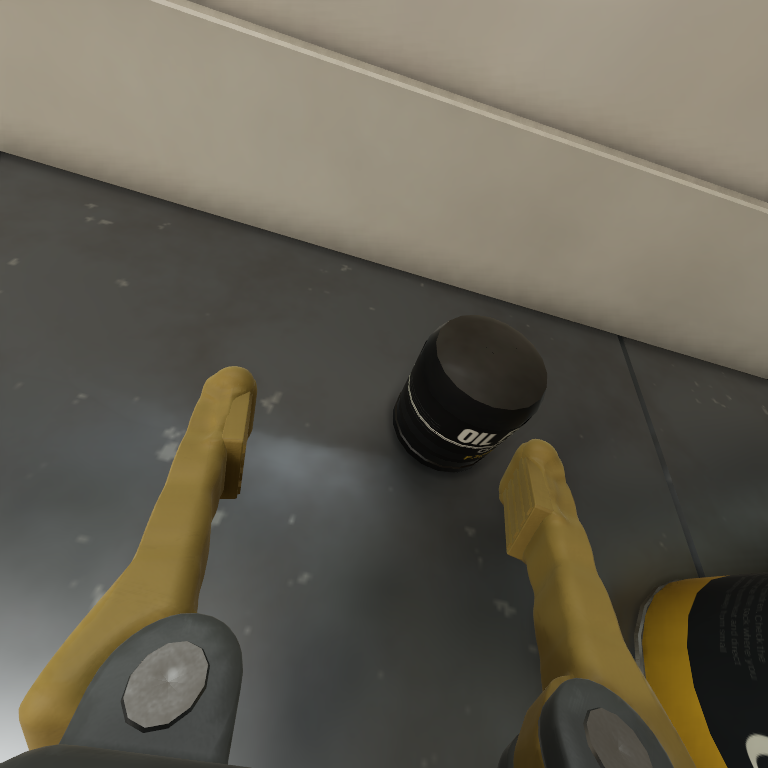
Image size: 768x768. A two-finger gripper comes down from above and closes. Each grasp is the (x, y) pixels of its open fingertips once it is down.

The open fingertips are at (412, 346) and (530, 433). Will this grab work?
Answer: Yes

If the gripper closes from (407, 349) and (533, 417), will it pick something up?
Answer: Yes

